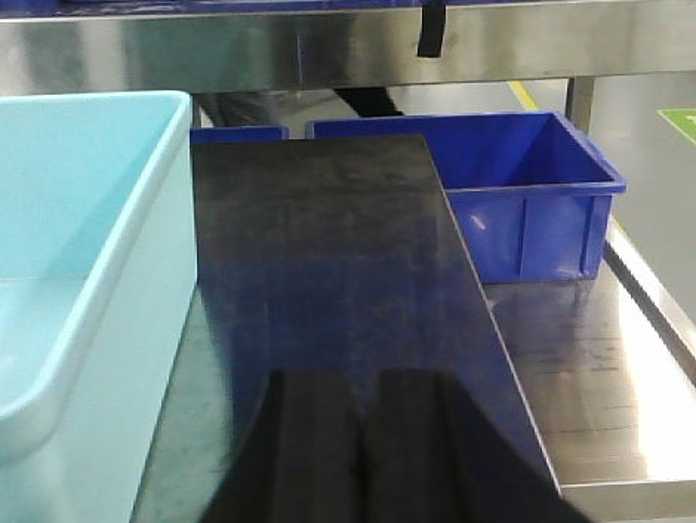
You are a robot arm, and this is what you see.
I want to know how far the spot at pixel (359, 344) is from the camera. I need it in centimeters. Approximately 35.2 centimeters.
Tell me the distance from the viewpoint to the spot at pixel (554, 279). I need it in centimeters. Approximately 115.4 centimeters.
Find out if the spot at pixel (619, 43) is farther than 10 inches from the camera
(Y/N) Y.
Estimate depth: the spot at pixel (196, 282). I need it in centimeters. Approximately 40.2 centimeters.
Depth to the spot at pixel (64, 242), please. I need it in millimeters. Approximately 395 millimeters.
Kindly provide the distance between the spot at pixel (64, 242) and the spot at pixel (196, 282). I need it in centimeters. Approximately 7.2 centimeters.
